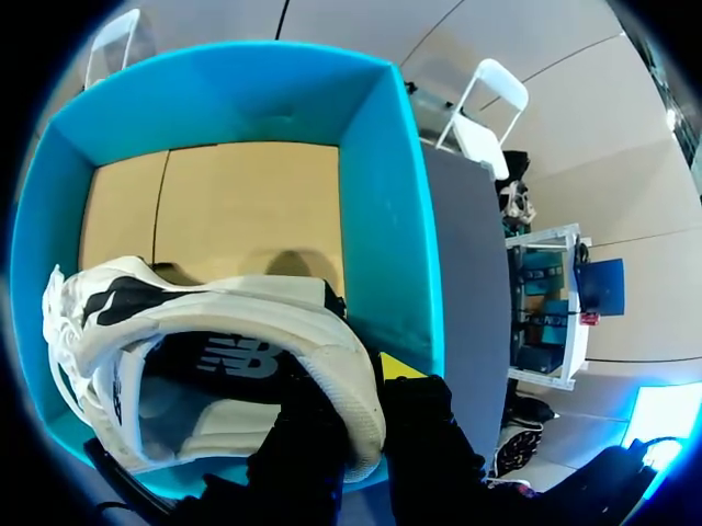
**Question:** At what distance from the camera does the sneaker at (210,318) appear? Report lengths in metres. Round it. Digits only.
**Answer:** 0.07

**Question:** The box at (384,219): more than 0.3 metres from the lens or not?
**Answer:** No.

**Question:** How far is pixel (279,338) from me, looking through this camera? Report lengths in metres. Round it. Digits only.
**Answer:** 0.07

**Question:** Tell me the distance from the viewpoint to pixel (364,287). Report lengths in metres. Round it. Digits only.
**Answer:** 0.20

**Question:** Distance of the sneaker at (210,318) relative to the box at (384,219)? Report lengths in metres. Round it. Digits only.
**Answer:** 0.13

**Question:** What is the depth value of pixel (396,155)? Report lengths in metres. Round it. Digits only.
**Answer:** 0.14

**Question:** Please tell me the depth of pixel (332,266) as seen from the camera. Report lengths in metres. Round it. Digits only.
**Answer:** 0.24

